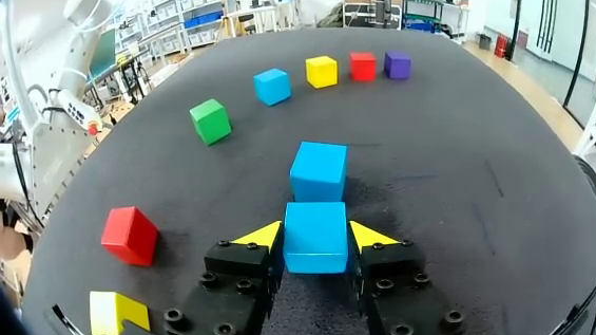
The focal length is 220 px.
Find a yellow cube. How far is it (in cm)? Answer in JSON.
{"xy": [322, 69], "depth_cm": 26.1}
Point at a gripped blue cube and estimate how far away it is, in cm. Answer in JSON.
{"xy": [314, 225], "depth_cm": 9.7}
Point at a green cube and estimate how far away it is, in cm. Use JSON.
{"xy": [209, 118], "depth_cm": 18.6}
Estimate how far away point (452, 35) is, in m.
3.37
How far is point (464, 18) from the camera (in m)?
3.24
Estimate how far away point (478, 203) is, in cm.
13.1
